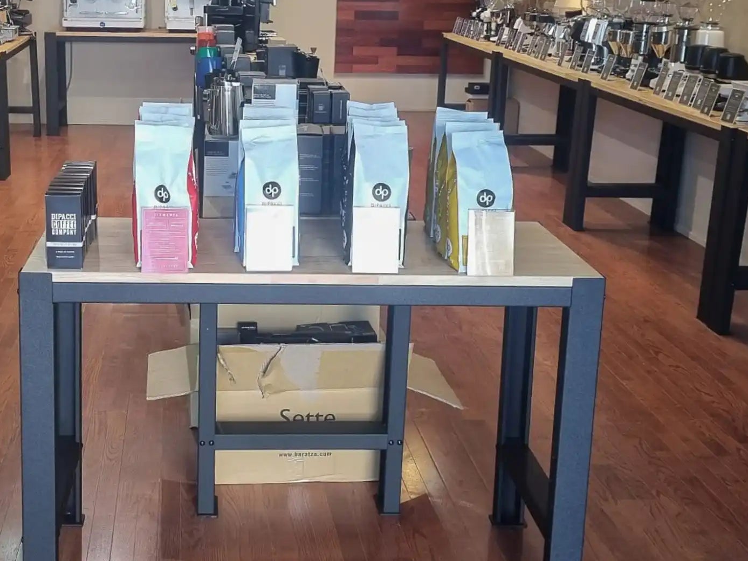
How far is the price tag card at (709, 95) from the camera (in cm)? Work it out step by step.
Endpoints: (715, 80), (703, 114)
True size: about 15.0 cm
Size in the image = sqrt((715 - 703)^2 + (114 - 80)^2) = 36 px
Focal length: about 1040 px
Depth = focal length * true size / size in the image = 1040 * 15.0 / 36 = 433.3 cm
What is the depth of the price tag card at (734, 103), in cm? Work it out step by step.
Endpoints: (739, 88), (726, 123)
True size: about 14.8 cm
Size in the image = sqrt((739 - 726)^2 + (123 - 88)^2) = 37 px
Depth = focal length * true size / size in the image = 1040 * 14.8 / 37 = 416.0 cm
